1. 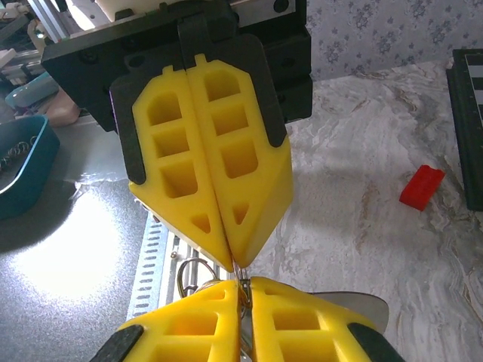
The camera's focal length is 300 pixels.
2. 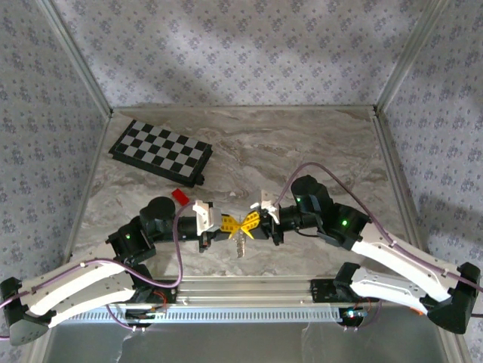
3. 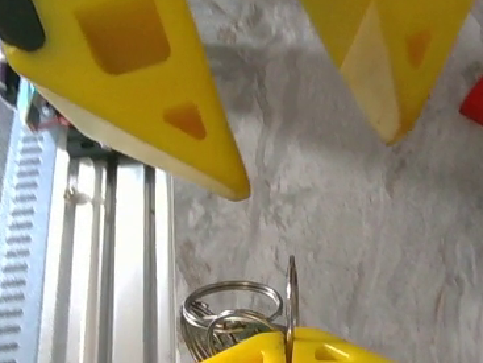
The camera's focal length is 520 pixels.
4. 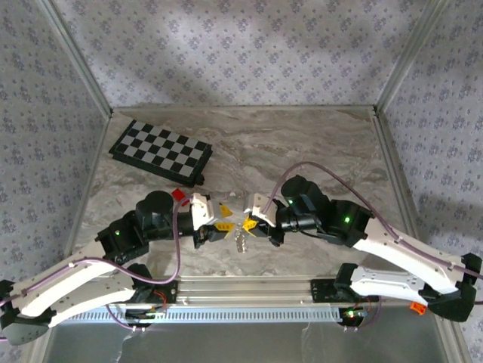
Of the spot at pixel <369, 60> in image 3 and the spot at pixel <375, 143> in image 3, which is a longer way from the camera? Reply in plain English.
Between the spot at pixel <369, 60> in image 3 and the spot at pixel <375, 143> in image 3, the one lying at greater depth is the spot at pixel <375, 143> in image 3.
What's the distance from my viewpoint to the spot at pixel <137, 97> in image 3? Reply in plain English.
Relative to the camera, the spot at pixel <137, 97> in image 3 sits at a depth of 75 mm.
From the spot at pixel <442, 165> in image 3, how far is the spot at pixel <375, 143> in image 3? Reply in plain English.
The vector from the spot at pixel <442, 165> in image 3 to the spot at pixel <375, 143> in image 3 has a length of 56 mm.
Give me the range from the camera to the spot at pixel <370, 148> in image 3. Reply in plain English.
The spot at pixel <370, 148> in image 3 sits 407 mm from the camera.
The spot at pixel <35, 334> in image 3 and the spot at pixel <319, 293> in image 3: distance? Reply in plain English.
Between the spot at pixel <35, 334> in image 3 and the spot at pixel <319, 293> in image 3, the distance is 193 mm.
